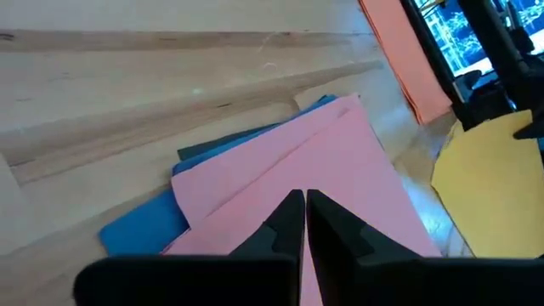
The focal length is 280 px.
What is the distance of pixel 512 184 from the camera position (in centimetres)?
40.4

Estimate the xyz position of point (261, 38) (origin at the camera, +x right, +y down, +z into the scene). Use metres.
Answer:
(-0.012, -0.104, 0.244)

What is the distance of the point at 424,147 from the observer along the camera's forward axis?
0.430 m

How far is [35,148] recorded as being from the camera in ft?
0.366

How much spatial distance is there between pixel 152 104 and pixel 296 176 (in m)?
0.107

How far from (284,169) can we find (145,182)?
3.69 inches

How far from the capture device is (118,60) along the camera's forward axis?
0.148 meters

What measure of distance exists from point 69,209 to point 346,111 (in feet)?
0.826

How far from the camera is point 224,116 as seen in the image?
0.185m

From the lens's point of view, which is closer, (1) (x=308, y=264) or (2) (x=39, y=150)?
(2) (x=39, y=150)

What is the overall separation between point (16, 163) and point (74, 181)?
2.0 centimetres

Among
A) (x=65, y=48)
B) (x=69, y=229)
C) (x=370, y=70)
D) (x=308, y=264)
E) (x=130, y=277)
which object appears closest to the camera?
(x=130, y=277)

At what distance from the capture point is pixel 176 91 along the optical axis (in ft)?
0.545

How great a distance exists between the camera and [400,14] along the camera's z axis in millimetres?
622

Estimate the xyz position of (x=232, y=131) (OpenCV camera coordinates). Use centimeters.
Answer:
(-2.8, -1.7, 18.5)

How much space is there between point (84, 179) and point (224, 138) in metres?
0.081

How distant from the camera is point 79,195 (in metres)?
0.116

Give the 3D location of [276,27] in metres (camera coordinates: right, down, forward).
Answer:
(0.002, -0.125, 0.268)

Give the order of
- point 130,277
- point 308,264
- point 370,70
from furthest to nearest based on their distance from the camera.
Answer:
point 370,70 → point 308,264 → point 130,277

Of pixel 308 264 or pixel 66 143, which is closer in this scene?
pixel 66 143

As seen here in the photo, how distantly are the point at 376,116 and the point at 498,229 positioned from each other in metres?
0.261

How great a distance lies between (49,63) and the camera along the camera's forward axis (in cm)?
12.6

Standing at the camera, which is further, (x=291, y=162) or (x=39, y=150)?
(x=291, y=162)
